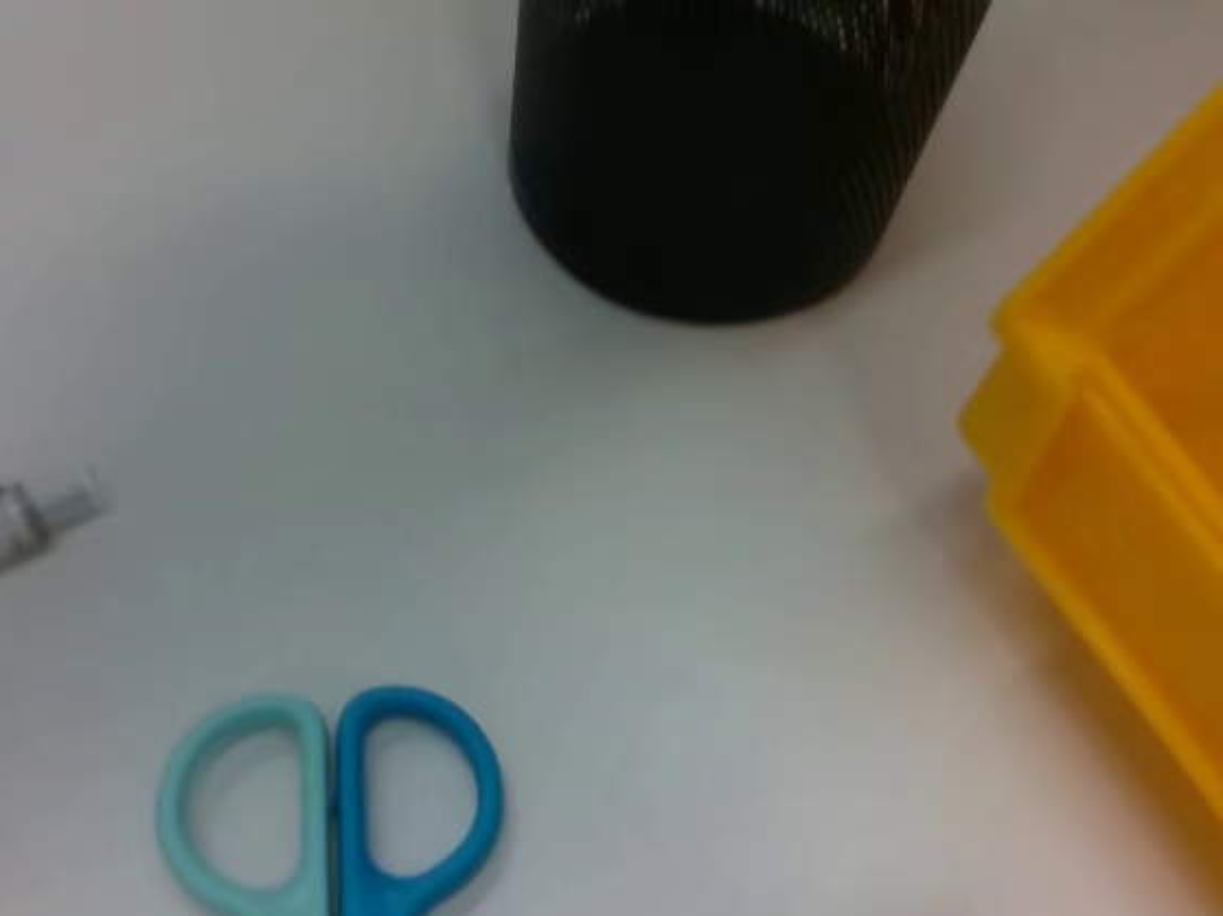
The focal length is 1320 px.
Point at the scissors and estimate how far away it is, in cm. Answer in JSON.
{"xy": [382, 908], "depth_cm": 20.2}
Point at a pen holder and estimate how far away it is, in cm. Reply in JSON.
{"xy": [713, 152], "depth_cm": 22.2}
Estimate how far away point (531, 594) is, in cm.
23.2
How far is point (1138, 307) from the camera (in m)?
0.191
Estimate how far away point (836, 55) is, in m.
0.205
